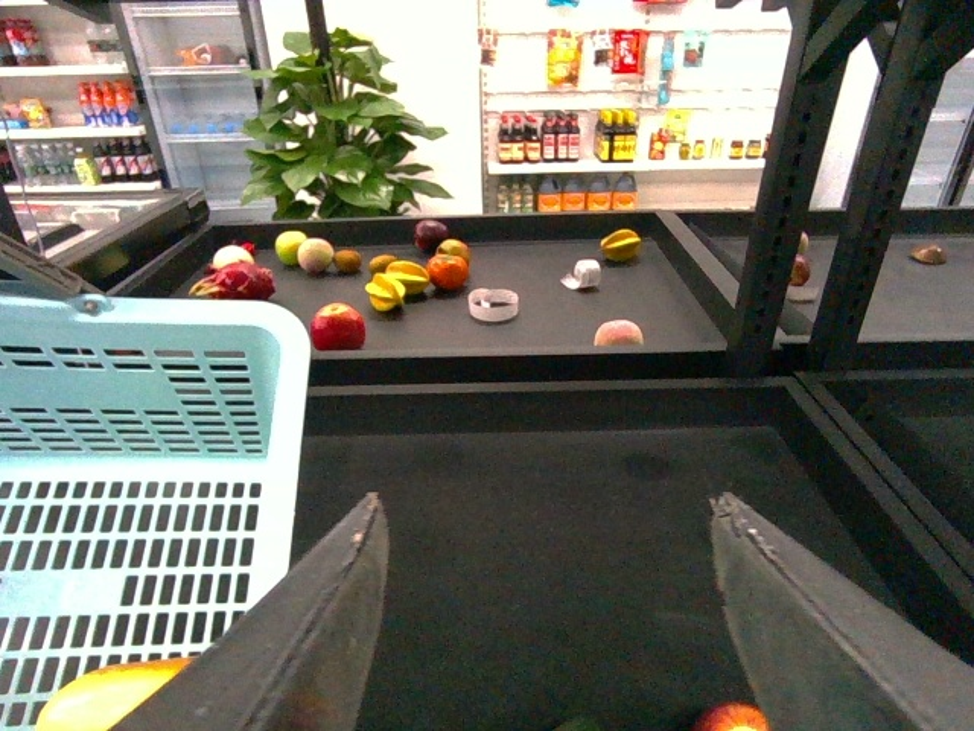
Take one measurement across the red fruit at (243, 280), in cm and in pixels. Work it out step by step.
Actual span ≈ 13.7 cm
Opposite edges: (200, 280), (273, 280)
Apparent span = 273 − 200 = 73 px
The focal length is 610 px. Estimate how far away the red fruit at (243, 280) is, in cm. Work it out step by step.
Distance from the camera = focal length × actual span / apparent span = 610 × 13.7 / 73 = 114.5 cm
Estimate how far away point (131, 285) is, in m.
1.200
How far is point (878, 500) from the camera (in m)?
0.666
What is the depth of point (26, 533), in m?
0.471
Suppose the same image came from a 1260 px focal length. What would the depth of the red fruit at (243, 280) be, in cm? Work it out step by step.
Distance from the camera = focal length × actual span / apparent span = 1260 × 13.7 / 73 = 236.5 cm
